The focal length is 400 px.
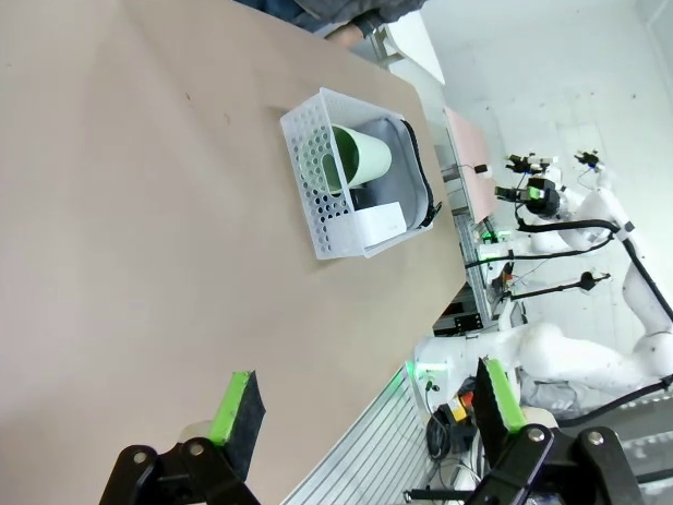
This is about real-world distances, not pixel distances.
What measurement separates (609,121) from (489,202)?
1.30m

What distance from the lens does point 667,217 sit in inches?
84.86

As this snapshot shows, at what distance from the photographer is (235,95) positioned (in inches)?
16.68

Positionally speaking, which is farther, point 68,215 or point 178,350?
point 178,350

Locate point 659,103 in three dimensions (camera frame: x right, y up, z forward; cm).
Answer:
(230.5, 107.4, 199.5)

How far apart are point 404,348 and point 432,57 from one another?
4.015ft

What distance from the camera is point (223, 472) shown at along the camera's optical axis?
0.08 meters

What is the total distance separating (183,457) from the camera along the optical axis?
0.09 metres

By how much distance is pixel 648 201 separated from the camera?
2219mm

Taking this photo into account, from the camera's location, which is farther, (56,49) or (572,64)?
(572,64)

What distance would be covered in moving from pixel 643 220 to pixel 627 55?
4.001ft

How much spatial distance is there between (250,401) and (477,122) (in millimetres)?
3054

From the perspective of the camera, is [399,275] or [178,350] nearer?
[178,350]

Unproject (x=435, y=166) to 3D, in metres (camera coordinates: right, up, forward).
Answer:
(0.273, 0.237, 1.049)

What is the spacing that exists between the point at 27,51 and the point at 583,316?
10.841 ft

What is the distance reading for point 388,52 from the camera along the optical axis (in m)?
1.10

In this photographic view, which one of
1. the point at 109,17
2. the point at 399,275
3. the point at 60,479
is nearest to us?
the point at 60,479

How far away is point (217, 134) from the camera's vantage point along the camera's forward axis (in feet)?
1.28

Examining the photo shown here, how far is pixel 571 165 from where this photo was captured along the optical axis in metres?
2.48

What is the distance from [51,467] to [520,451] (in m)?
0.28

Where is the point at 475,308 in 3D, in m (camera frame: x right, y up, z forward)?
(0.755, -0.302, 2.055)

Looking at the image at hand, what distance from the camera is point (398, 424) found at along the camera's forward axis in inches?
35.24

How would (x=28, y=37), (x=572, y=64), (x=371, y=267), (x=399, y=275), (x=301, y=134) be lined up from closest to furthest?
1. (x=28, y=37)
2. (x=301, y=134)
3. (x=371, y=267)
4. (x=399, y=275)
5. (x=572, y=64)
